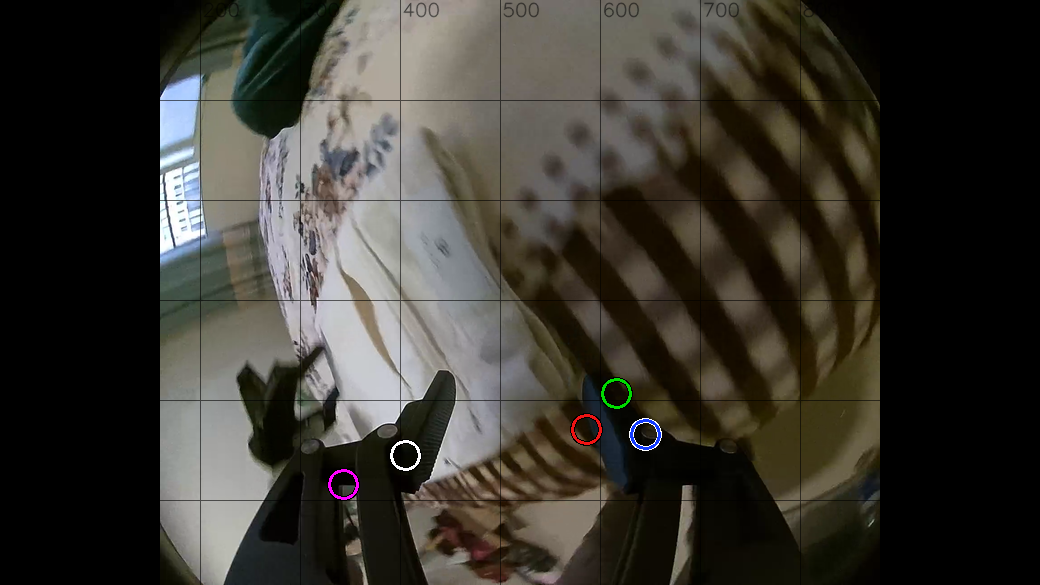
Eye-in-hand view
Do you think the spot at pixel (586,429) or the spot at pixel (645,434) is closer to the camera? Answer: spot at pixel (645,434)
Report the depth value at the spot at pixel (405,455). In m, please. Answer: 0.065
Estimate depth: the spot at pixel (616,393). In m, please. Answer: 0.087
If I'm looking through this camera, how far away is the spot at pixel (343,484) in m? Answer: 0.056
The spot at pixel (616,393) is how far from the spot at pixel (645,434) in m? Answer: 0.021
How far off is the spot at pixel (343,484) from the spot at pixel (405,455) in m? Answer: 0.024
